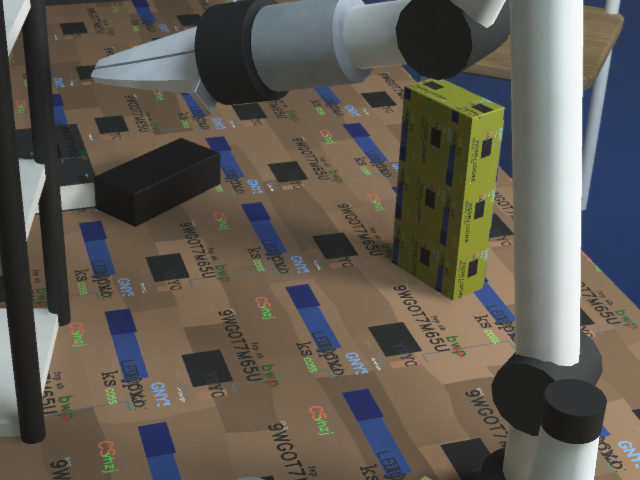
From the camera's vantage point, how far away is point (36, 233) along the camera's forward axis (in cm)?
117.0

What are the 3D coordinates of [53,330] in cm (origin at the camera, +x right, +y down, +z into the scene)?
(-22.2, 7.6, 100.6)

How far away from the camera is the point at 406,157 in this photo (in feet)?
3.549

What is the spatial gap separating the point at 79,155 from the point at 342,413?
18.45 inches

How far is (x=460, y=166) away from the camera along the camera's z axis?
1028 millimetres

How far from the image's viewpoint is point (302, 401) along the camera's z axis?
0.954 metres

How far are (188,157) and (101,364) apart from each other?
0.319m

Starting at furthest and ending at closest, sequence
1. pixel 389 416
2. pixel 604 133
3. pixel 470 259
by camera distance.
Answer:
1. pixel 604 133
2. pixel 470 259
3. pixel 389 416

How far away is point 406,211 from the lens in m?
1.104

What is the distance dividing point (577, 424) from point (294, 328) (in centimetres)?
48.8

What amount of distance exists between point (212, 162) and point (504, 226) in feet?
1.007

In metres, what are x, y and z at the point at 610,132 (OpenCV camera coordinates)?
(0.744, -0.275, 3.086)

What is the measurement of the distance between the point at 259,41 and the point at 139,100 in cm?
67.8

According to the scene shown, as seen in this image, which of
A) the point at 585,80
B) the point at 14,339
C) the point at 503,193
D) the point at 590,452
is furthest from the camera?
the point at 585,80

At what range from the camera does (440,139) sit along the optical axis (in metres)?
1.038

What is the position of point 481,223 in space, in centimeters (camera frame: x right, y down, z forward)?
(14.3, -1.5, 106.8)

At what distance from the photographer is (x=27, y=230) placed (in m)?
0.880

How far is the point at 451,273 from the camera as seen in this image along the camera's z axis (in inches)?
42.48

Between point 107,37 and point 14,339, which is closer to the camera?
point 14,339

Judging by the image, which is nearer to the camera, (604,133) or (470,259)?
(470,259)

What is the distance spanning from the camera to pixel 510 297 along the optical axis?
109.9cm

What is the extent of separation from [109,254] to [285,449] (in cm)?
32.7
